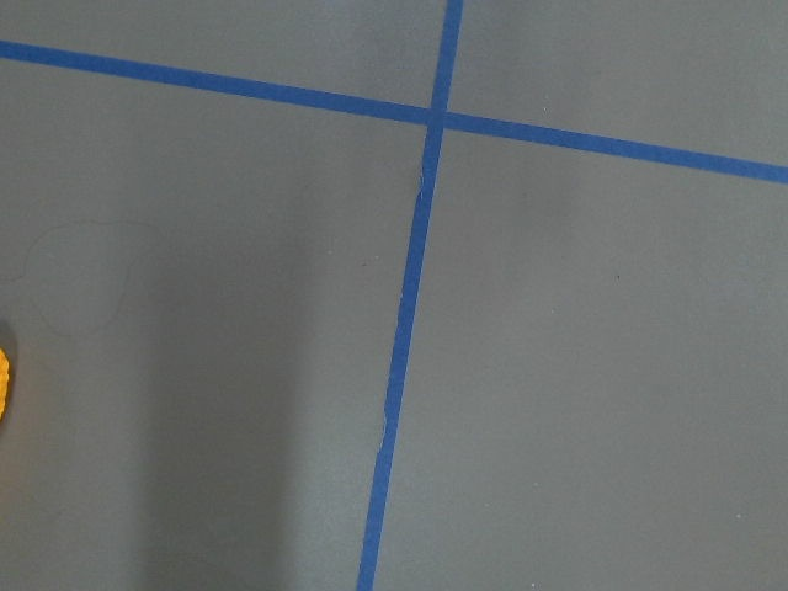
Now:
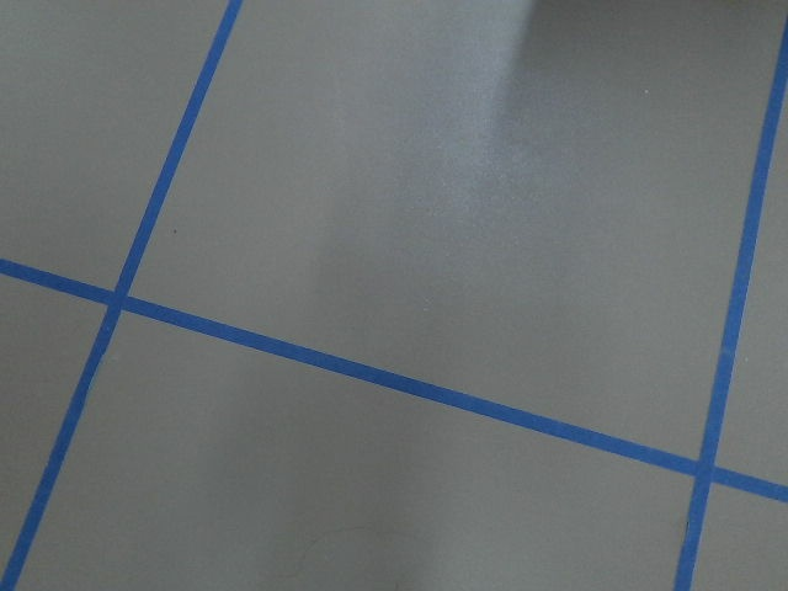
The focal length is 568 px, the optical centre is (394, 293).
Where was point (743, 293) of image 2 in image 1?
out of view
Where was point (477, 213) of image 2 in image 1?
out of view
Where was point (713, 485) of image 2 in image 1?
[445, 131]
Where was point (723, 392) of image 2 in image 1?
[453, 32]
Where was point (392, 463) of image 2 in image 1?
[108, 150]
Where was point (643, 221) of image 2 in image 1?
out of view
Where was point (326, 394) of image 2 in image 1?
[25, 86]
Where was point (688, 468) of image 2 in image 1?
[420, 117]
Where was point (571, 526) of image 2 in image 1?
[304, 190]
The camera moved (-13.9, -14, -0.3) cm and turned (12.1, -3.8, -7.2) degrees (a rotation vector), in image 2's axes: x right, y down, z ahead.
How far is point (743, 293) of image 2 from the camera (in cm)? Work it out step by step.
In image 1: out of view, so can't triangulate
Estimated depth ≈ 37.9 cm
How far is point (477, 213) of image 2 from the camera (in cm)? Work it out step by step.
In image 1: out of view, so can't triangulate
Estimated depth ≈ 39.2 cm
